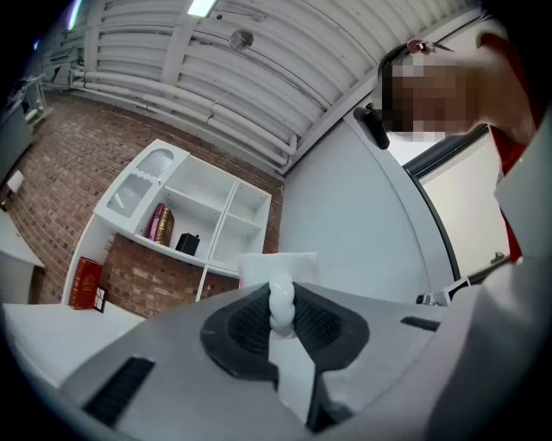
larger camera distance the spot at [260, 153] or the spot at [298, 162] ... The spot at [298, 162]
closest between the spot at [378, 170] and the spot at [316, 139] ... The spot at [378, 170]
line length the spot at [378, 170] to the spot at [260, 153] ... 124 centimeters
dist the spot at [300, 117] to the spot at [316, 139] ... 35 centimeters
viewer distance to the spot at [300, 117] ... 135 centimeters
estimated depth of the spot at [222, 282] ... 87 centimeters
range to the spot at [284, 176] ... 187 centimeters
